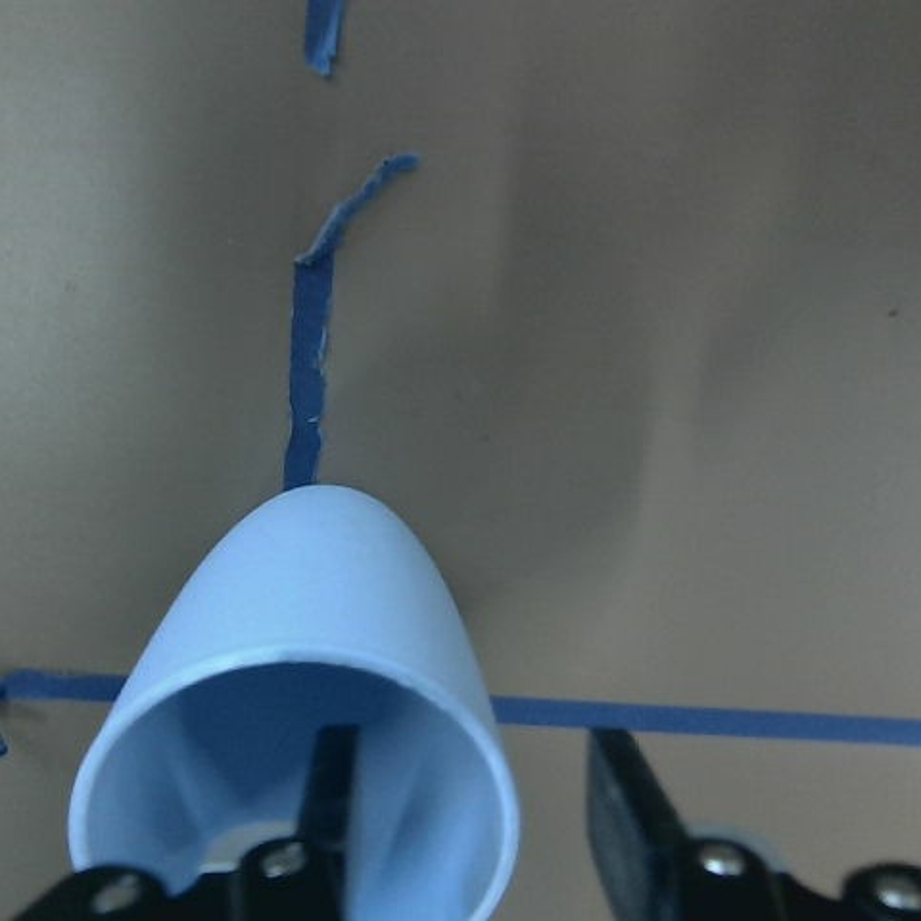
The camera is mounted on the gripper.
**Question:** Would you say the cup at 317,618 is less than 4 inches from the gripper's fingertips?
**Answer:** Yes.

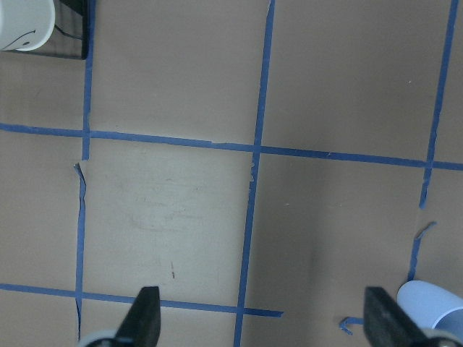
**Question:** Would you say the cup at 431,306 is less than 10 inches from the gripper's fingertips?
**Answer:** No.

